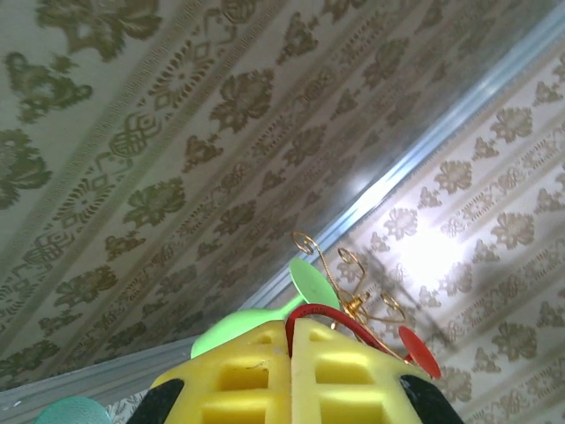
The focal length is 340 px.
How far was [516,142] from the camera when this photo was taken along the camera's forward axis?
62.3 cm

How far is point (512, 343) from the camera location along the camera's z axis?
1.950ft

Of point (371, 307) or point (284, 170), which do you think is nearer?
point (284, 170)

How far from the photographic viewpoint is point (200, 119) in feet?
0.972

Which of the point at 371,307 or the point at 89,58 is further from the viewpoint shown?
the point at 371,307

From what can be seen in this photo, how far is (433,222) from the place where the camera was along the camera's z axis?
0.673m

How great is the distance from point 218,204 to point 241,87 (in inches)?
6.28

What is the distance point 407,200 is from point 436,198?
5.5cm

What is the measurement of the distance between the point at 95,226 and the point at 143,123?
0.117 metres

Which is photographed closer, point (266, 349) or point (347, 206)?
point (266, 349)

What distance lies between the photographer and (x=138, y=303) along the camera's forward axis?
1.574 feet

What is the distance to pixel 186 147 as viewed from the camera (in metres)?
0.311

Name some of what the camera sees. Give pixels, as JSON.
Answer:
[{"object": "red cable", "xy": [322, 310]}, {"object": "green goblet", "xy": [231, 334]}]

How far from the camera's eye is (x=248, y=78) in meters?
0.294

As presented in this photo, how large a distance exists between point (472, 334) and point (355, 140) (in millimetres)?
423

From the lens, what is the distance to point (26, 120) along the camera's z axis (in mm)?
210

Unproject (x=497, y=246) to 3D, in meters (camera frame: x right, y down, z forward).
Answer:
(0.386, 0.061, 0.620)

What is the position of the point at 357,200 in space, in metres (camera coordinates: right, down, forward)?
(0.149, -0.024, 0.708)
